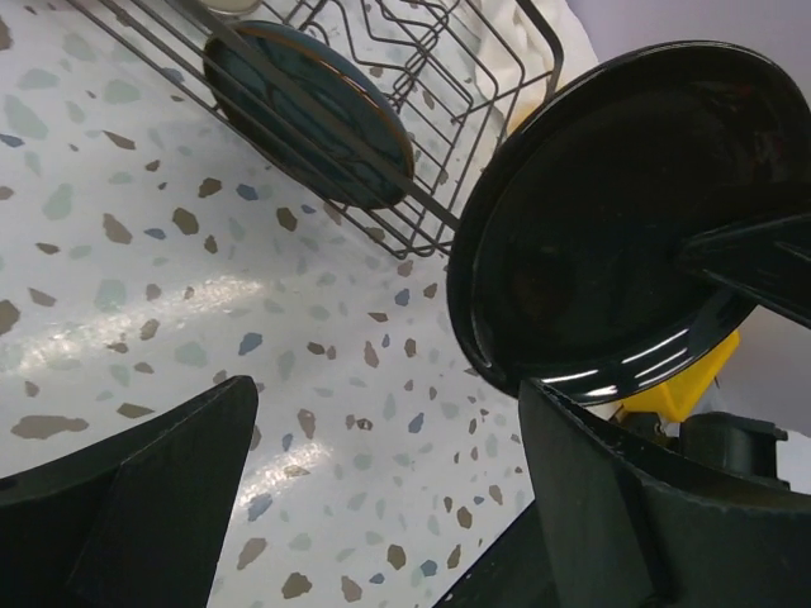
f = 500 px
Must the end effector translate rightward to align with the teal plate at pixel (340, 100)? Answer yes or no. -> No
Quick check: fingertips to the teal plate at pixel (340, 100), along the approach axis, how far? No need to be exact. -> About 17cm
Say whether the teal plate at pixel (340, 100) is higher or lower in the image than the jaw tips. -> Higher
